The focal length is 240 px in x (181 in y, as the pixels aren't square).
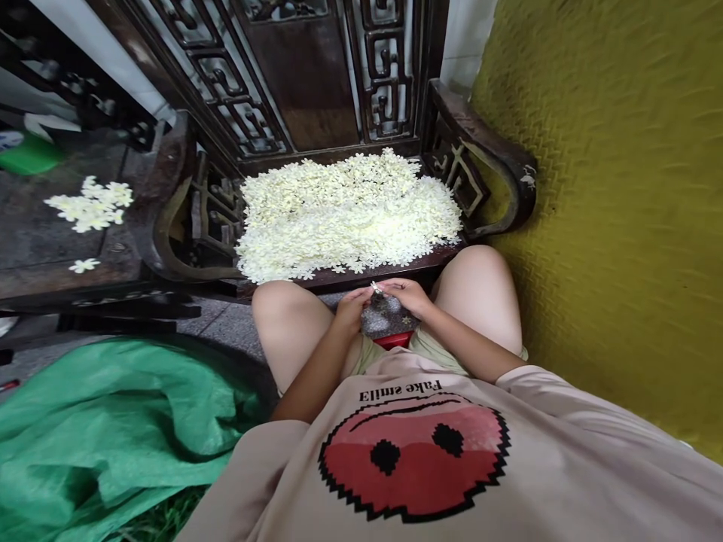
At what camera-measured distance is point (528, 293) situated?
1.459ft

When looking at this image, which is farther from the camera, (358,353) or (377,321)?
(377,321)

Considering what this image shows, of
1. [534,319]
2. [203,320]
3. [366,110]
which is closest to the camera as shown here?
[534,319]

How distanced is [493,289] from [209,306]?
99.4cm

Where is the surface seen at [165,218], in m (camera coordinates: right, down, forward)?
(-0.304, -0.109, 0.406)

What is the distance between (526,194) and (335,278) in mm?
437

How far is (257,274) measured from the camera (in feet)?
1.91

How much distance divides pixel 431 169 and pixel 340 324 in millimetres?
620

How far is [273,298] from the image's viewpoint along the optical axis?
1.418 ft

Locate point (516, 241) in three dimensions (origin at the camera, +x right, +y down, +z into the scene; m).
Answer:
(0.317, -0.080, 0.455)

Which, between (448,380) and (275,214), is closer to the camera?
(448,380)

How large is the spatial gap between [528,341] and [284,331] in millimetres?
493

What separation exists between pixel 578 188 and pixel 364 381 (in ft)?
1.52

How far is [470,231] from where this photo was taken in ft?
1.87

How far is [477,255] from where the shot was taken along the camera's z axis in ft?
1.41

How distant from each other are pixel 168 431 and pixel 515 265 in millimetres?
744

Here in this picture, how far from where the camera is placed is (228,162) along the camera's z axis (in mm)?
667

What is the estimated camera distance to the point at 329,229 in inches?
20.71

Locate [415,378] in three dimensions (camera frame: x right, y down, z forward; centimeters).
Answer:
(8.0, 20.6, 33.8)

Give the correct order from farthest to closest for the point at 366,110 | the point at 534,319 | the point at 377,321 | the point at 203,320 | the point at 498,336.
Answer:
the point at 203,320
the point at 377,321
the point at 366,110
the point at 534,319
the point at 498,336

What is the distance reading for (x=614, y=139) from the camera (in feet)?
0.74

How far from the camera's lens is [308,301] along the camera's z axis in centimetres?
45.9
